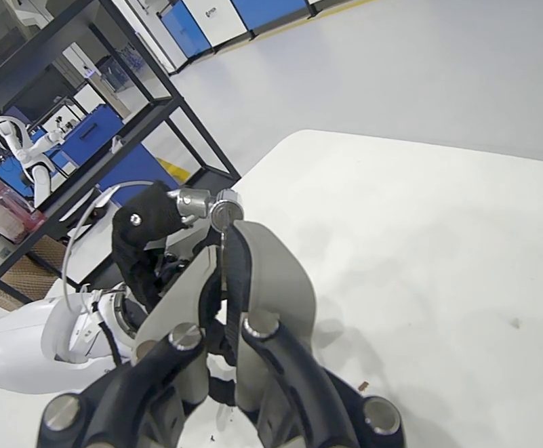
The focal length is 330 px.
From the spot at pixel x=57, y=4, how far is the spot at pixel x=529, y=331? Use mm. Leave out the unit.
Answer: 7805
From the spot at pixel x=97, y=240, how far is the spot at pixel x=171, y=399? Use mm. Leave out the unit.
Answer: 3230
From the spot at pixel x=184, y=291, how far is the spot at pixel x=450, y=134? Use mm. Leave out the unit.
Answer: 1834
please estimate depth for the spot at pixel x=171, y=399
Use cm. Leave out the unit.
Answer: 7.6
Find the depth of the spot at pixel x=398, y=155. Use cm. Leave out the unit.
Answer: 50.4
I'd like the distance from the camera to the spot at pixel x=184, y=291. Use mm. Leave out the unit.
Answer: 105
